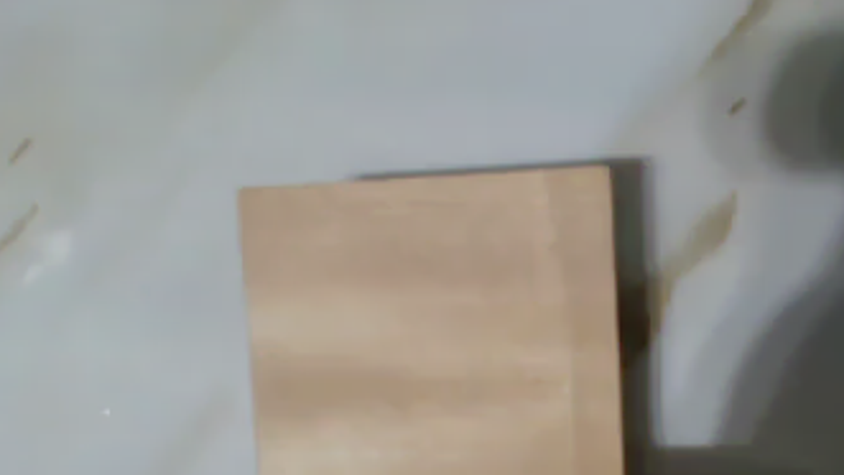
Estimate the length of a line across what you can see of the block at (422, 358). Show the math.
Physical span ~ 6.0 cm
Edge pixels: (254, 369), (615, 347)
Span in the image = sqrt((615 - 254)**2 + (369 - 347)**2) = 362 px
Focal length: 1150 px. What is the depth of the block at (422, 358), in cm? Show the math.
Distance from the camera = focal length * physical span / span in the image = 1150 * 6.0 / 362 = 19.1 cm
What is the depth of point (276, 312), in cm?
19.1
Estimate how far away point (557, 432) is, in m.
0.192
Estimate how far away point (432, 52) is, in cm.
24.3
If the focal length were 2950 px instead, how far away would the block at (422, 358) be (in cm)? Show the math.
Distance from the camera = focal length * physical span / span in the image = 2950 * 6.0 / 362 = 48.9 cm
